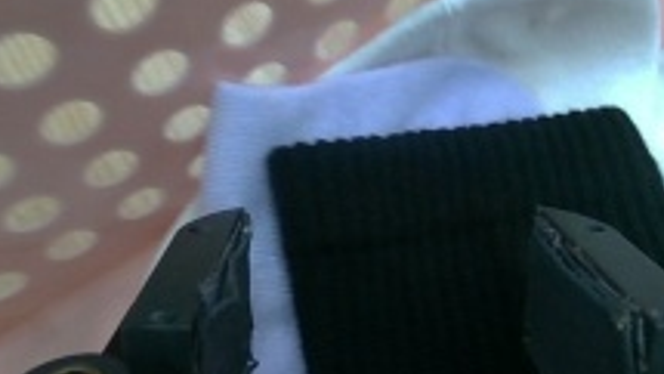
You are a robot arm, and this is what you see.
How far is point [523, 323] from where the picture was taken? 10 cm from the camera.
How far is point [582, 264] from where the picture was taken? 8 cm from the camera.
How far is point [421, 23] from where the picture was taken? 12 cm from the camera.
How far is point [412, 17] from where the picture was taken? 12 cm from the camera.
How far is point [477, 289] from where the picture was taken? 11 cm from the camera.
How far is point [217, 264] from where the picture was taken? 8 cm from the camera.
